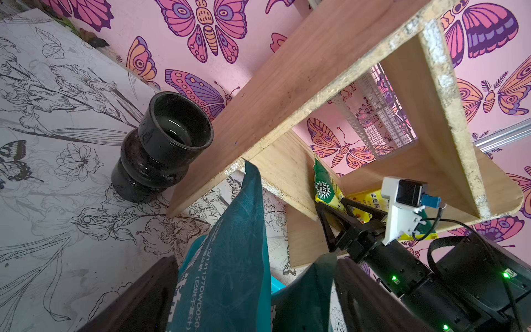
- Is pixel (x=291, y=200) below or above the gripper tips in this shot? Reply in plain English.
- Pixel (x=291, y=200) appears above the gripper tips in the shot.
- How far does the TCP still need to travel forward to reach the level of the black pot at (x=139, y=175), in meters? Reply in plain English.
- Roughly 0.169 meters ahead of the tips.
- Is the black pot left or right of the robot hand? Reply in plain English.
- I'm going with left.
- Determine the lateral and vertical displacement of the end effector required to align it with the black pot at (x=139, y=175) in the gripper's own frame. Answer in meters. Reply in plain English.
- It's 0.169 meters left and 0.048 meters down.
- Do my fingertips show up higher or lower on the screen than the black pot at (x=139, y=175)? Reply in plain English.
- The fingertips are lower in the image.
